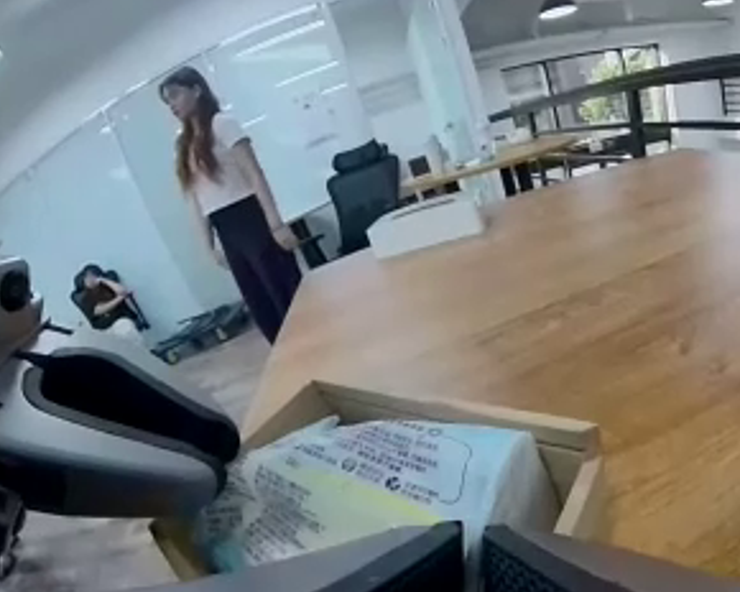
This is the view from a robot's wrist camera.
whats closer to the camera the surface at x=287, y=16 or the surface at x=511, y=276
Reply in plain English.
Between the surface at x=287, y=16 and the surface at x=511, y=276, the lens is nearest to the surface at x=511, y=276.
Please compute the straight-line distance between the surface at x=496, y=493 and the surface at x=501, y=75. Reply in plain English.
The actual distance between the surface at x=496, y=493 and the surface at x=501, y=75 is close to 5.95 metres.
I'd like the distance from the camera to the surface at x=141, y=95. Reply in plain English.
Judging by eye, the surface at x=141, y=95 is 3.19 metres from the camera.
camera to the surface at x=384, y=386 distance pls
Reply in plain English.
The surface at x=384, y=386 lies at roughly 0.33 metres from the camera.
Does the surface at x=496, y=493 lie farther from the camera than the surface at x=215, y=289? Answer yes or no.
No.
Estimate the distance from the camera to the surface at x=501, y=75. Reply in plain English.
Relative to the camera, the surface at x=501, y=75 sits at a depth of 4.85 metres.
